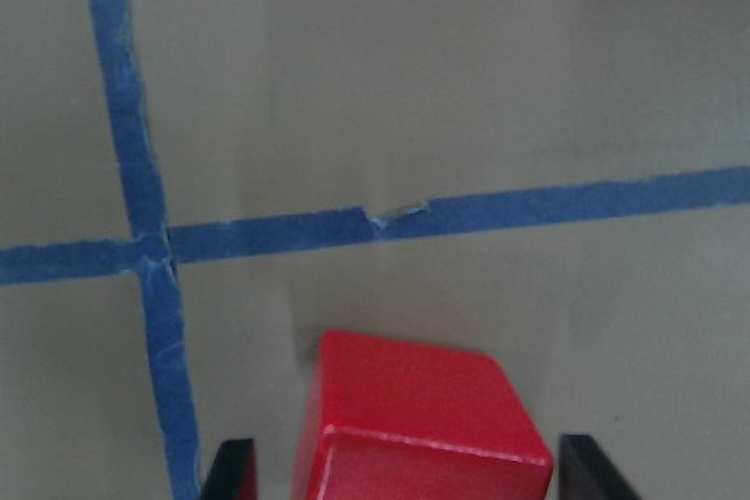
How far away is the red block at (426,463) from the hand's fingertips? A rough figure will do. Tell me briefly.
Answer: The Euclidean distance from the gripper fingertips to the red block at (426,463) is 3 centimetres.
